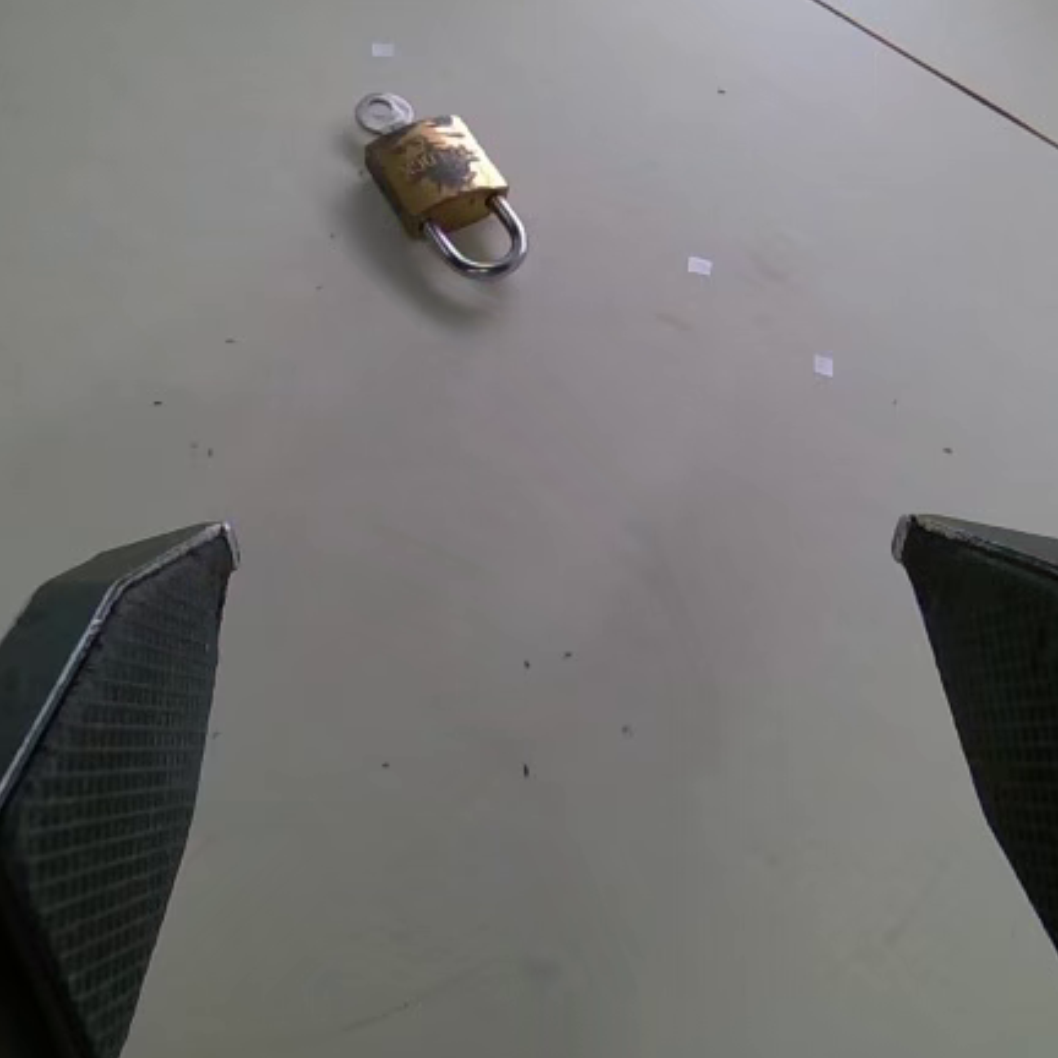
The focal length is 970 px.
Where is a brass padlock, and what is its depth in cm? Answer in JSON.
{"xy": [432, 170], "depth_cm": 19.4}
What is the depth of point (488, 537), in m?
0.163
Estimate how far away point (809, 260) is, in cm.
21.2
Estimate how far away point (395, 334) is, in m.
0.183
